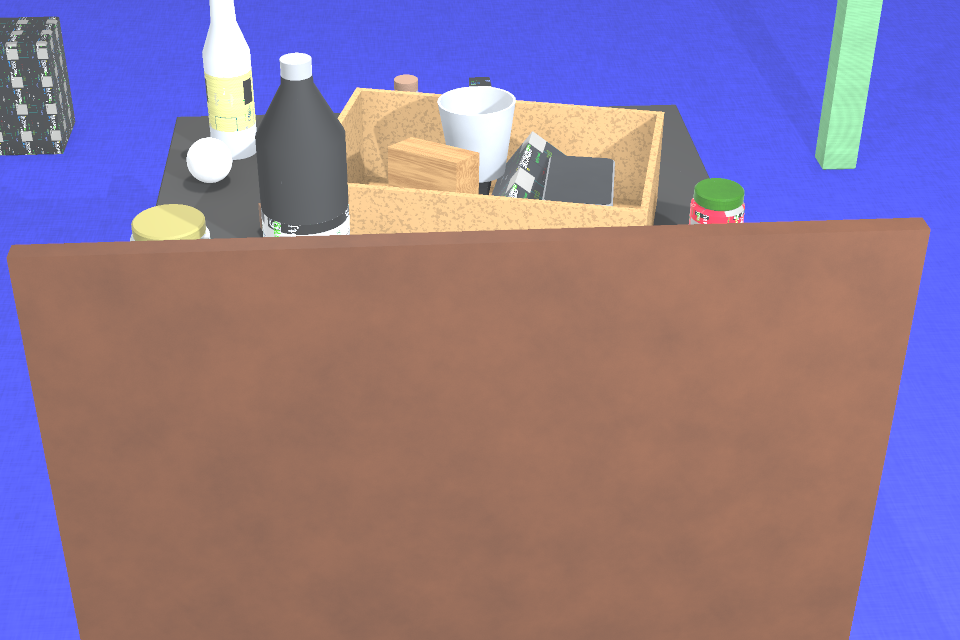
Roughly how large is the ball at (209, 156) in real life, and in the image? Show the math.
Actual size ≈ 5.5 cm
Endpoints: (209, 138), (209, 182)
Size in pixels = 182 - 138 = 44 px
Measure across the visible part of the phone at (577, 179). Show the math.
Actual size ≈ 7.7 cm
Endpoints: (546, 177), (613, 182)
Size in pixels = √((613 - 546)² + (182 - 177)²) = 67 px
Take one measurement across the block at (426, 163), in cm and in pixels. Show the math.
Actual size ≈ 10.7 cm
Endpoints: (388, 160), (478, 168)
Size in pixels = √((478 - 388)² + (168 - 160)²) = 90 px
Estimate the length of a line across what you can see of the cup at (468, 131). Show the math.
Actual size ≈ 7.8 cm
Endpoints: (443, 128), (509, 138)
Size in pixels = √((509 - 443)² + (138 - 128)²) = 67 px
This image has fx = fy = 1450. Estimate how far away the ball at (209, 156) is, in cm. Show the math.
Distance from the camera = focal length × actual size / size in pixels = 1450 × 5.5 / 44 = 181.2 cm
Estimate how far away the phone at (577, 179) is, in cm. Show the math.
Distance from the camera = focal length × actual size / size in pixels = 1450 × 7.7 / 67 = 166.6 cm
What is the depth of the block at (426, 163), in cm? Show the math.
Distance from the camera = focal length × actual size / size in pixels = 1450 × 10.7 / 90 = 172.4 cm
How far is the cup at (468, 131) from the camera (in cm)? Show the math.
Distance from the camera = focal length × actual size / size in pixels = 1450 × 7.8 / 67 = 168.8 cm
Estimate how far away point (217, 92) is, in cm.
184.4
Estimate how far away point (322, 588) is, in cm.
130.7
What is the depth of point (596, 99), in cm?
388.9
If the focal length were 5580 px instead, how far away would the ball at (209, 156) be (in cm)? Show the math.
Distance from the camera = focal length × actual size / size in pixels = 5580 × 5.5 / 44 = 697.5 cm
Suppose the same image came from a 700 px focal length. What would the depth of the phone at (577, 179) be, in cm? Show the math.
Distance from the camera = focal length × actual size / size in pixels = 700 × 7.7 / 67 = 80.4 cm
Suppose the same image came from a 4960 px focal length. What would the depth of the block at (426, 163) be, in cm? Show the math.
Distance from the camera = focal length × actual size / size in pixels = 4960 × 10.7 / 90 = 589.7 cm
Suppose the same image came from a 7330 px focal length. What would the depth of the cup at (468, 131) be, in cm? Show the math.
Distance from the camera = focal length × actual size / size in pixels = 7330 × 7.8 / 67 = 853.3 cm
